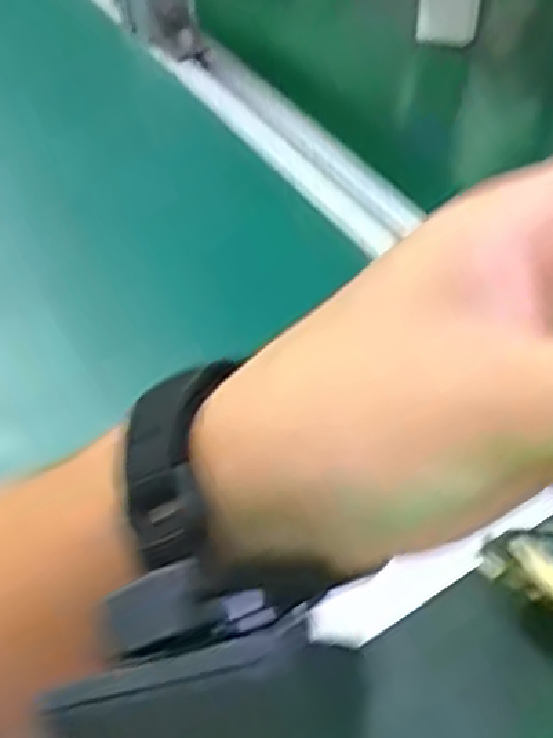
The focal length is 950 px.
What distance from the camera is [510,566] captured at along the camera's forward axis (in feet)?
1.071

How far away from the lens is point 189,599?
0.184 metres

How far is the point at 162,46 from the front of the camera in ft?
2.232

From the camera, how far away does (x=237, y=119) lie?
2.214 feet

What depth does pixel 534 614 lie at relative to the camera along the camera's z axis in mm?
353

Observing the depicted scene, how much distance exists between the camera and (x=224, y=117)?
2.179 ft

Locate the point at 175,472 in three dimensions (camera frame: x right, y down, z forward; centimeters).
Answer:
(-2.1, 2.2, 19.9)

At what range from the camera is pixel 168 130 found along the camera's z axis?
68.0 centimetres

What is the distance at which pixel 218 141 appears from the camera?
676 mm

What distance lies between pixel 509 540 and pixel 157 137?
454mm

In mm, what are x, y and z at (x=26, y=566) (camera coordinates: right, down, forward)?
(-62, 49, 237)

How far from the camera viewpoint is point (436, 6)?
2.152ft

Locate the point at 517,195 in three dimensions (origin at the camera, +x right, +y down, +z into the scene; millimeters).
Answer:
(46, -33, 180)
